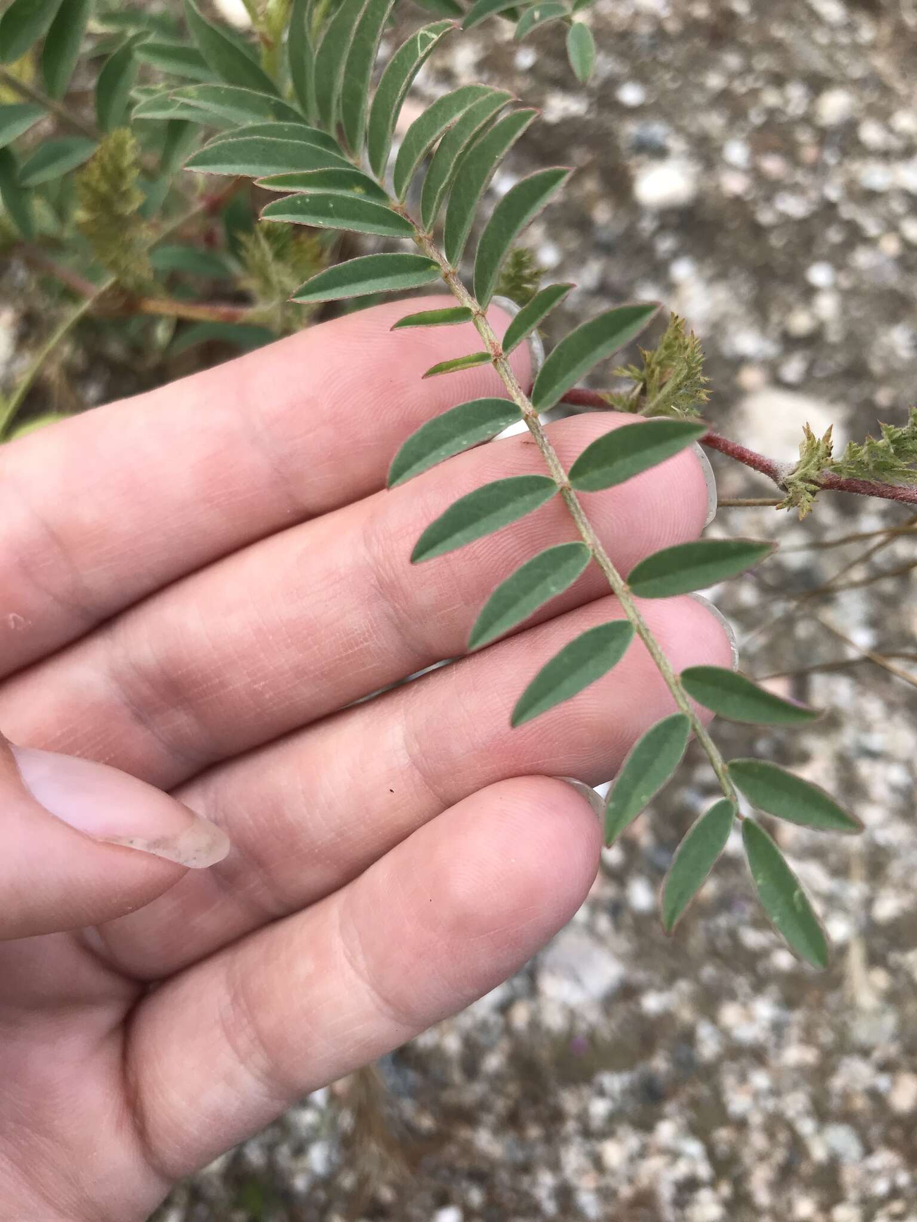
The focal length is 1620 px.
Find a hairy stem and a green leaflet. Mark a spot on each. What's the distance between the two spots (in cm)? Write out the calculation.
Hairy stem: pixel (578, 510), depth ~ 19.4 cm
Green leaflet: pixel (261, 158), depth ~ 20.2 cm
Gap in the image plane ~ 5.9 cm
Depth gap = 20.2 - 19.4 = 0.8 cm
Straight-line distance = sqrt(gap in the image plane**2 + depth gap**2) = sqrt(5.9**2 + 0.8**2) = 6.0 cm
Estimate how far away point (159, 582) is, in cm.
25.2
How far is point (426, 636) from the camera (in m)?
0.230
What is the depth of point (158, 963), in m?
0.253
